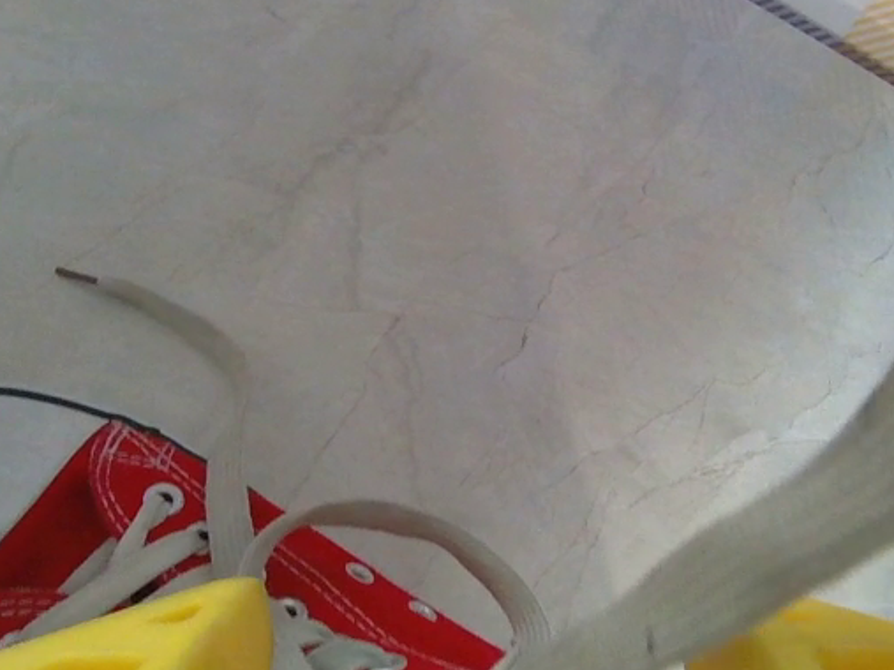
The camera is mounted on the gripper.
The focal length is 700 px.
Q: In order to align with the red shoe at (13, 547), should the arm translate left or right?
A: left
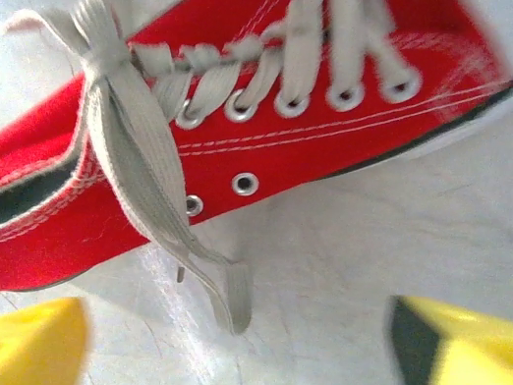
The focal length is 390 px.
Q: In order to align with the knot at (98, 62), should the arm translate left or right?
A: left
